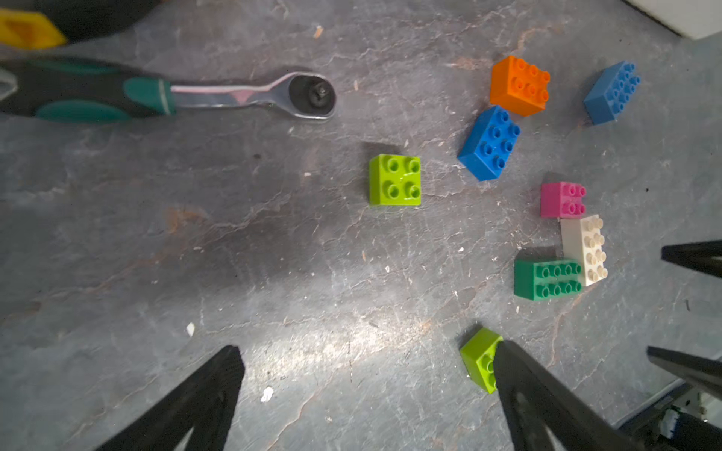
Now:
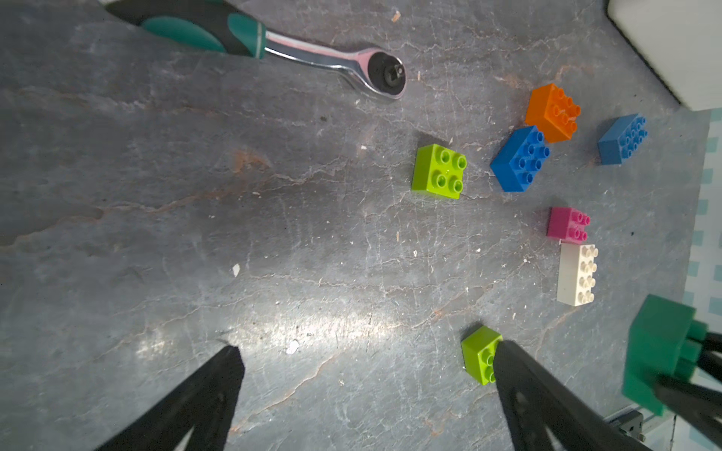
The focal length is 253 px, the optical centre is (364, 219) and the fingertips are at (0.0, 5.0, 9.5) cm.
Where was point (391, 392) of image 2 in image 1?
[388, 418]
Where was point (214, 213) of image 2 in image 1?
[157, 278]
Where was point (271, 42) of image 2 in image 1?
[180, 95]
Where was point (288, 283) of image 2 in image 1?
[250, 331]
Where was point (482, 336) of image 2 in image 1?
[481, 340]
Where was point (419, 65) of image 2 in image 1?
[354, 74]
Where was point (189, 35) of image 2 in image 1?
[87, 111]
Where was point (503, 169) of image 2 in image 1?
[470, 159]
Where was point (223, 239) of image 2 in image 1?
[171, 301]
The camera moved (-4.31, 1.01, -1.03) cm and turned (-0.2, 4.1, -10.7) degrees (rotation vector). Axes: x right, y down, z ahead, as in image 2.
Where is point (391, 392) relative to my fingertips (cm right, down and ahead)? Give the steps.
Same point in image 1: (388, 418)
Lens distortion: small
Without the rotation = (388, 418) rotated by (0.2, -4.1, 10.7) degrees = (333, 416)
Parallax in x = 333 - 391 = -58 px
Pixels from centre = 333 - 364 = -31 px
Depth = (focal length * move right - pixels from centre * move ahead) / parallax = (253 * (-4.31) - (-31) * (-1.03)) / (-58) = (-1090.43 - 31.93) / (-58) = -1122.36 / (-58) = 19.4 cm
Right of the camera ≈ 2.0 cm
Down from the camera ≈ 12.6 cm
Offset = (right, down, depth) - fingertips = (2.0, 12.6, 19.4) - (0.0, 5.0, 9.5) = (2.0, 7.6, 9.9) cm
Between the fingers? no
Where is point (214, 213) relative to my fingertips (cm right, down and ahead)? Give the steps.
Same point in image 1: (157, 278)
Lens distortion: small
Without the rotation = (157, 278) rotated by (0.2, -4.1, 10.7) degrees = (117, 237)
Parallax in x = 117 - 214 = -97 px
Pixels from centre = 117 - 364 = -247 px
Depth = (focal length * move right - pixels from centre * move ahead) / parallax = (253 * (-4.31) - (-247) * (-1.03)) / (-97) = (-1090.43 - 254.41) / (-97) = -1344.84 / (-97) = 13.9 cm
Right of the camera = (x - centre x) * depth / focal length = (214 - 364) * 13.9 / 253 = -8.2 cm
Down from the camera = (y - centre y) * depth / focal length = (213 - 219) * 13.9 / 253 = -0.3 cm
Offset = (right, down, depth) - fingertips = (-8.2, -0.3, 13.9) - (0.0, 5.0, 9.5) = (-8.2, -5.3, 4.4) cm
Between the fingers? no
